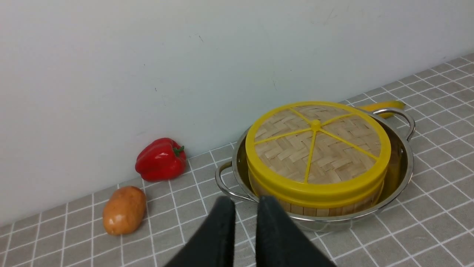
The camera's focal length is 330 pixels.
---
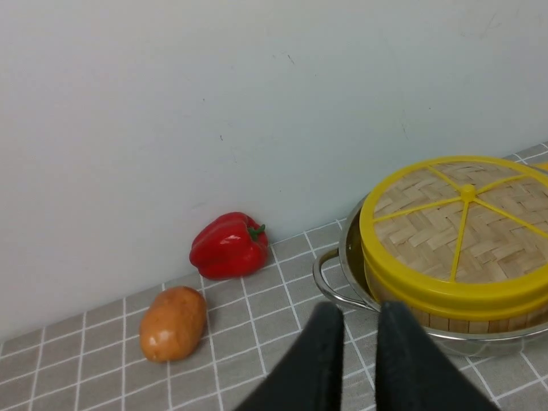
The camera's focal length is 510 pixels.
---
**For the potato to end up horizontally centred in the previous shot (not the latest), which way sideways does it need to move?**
right

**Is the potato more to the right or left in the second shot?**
left

